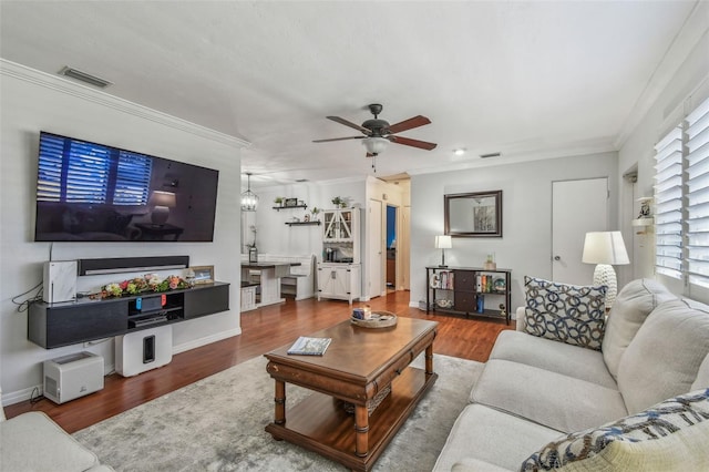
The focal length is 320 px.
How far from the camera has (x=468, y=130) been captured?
3.79m

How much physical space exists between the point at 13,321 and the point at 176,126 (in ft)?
7.21

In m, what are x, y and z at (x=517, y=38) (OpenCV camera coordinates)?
(1.06, -1.28, 2.08)

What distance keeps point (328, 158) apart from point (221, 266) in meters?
2.32

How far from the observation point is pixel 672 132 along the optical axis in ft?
7.32

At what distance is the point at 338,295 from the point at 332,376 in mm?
4767

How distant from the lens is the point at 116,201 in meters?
2.88

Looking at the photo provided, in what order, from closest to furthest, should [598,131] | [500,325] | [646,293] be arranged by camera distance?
[646,293] < [598,131] < [500,325]

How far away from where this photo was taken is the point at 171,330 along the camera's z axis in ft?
10.6

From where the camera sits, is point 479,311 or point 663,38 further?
point 479,311

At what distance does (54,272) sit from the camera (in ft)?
8.12

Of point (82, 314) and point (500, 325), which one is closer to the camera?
point (82, 314)

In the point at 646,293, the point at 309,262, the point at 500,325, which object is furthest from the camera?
the point at 309,262

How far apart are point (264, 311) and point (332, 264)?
5.56ft

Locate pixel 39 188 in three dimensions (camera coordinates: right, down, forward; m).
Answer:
(-2.41, -0.36, 2.46)

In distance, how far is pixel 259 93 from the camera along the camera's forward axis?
2836 mm

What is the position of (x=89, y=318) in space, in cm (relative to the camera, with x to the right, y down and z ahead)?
(-209, 65, 253)

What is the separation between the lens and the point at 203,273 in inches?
146

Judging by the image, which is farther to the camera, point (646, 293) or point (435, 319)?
point (435, 319)

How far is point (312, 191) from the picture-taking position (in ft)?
23.8

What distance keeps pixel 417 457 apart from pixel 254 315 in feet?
13.0

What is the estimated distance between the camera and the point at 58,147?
2506mm

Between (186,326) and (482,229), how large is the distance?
4.43 m
